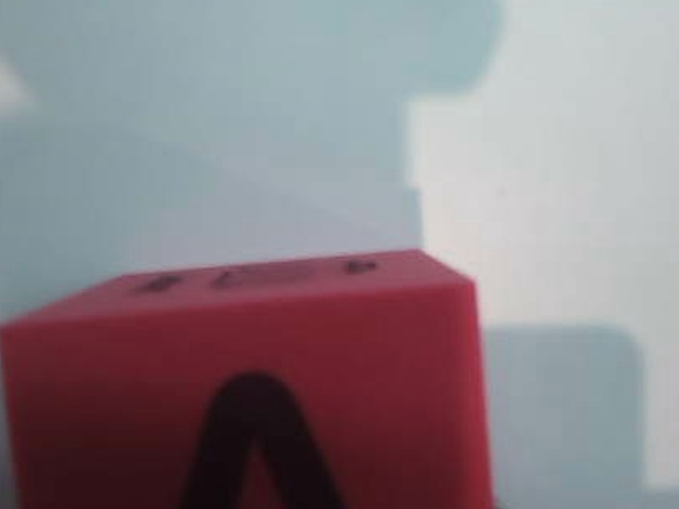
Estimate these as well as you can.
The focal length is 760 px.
How much distance separates the camera from the surface at (326, 55) in millimeters?
Answer: approximately 129 millimeters
How much distance separates the camera from the surface at (432, 409) in millimeters?
Answer: approximately 82 millimeters
How much distance separates the camera from the surface at (262, 107) in millimeters?
Answer: approximately 129 millimeters
